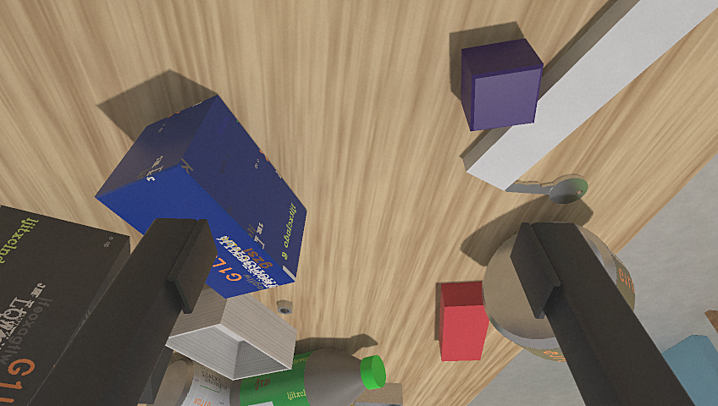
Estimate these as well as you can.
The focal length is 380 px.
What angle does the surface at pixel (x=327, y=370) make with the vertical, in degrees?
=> 2
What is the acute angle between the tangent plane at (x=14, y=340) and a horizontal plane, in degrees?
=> 90
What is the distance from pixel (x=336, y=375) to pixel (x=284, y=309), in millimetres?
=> 87
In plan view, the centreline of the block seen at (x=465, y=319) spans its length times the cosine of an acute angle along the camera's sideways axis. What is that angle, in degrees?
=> 83
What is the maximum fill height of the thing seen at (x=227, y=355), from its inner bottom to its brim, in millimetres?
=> 37
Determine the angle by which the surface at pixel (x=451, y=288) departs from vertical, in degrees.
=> 0
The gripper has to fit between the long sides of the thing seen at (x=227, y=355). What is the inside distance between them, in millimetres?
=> 68
